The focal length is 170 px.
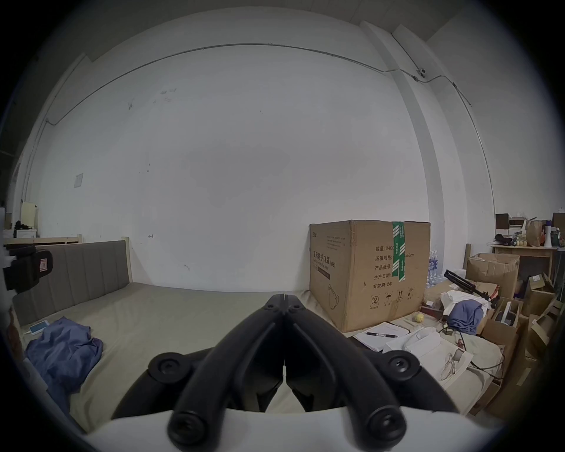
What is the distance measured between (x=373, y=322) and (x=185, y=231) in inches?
51.66

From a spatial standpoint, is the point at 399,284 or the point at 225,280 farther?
the point at 225,280

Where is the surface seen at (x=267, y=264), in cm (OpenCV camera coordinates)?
(-10.6, 28.0, 119.1)

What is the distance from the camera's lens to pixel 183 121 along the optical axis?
1.118 meters

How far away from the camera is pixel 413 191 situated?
4.660 ft

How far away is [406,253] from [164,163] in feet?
5.739

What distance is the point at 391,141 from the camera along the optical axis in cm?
139.1

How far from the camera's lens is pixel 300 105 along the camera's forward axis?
1256mm

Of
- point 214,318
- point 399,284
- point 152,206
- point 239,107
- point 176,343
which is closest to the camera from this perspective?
point 176,343

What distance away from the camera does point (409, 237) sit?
0.654 metres

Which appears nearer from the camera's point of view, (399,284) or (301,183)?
(399,284)

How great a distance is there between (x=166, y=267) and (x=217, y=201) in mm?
662

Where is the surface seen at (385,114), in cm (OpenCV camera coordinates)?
(117.7, -127.9, 139.8)

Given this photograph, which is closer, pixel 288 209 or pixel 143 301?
pixel 143 301

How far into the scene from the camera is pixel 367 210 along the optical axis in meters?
1.312

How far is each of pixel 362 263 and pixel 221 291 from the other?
0.978 metres

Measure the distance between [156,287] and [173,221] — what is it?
1.769ft

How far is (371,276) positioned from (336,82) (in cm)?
192.4

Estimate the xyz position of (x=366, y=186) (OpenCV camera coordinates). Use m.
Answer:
(0.732, -0.351, 1.317)

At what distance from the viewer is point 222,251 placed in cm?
115.0

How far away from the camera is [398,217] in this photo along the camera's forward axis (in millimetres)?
1369

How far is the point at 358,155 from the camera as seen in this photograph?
4.316ft

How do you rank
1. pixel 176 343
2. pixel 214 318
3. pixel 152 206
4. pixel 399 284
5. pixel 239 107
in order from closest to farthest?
pixel 176 343 → pixel 399 284 → pixel 214 318 → pixel 152 206 → pixel 239 107
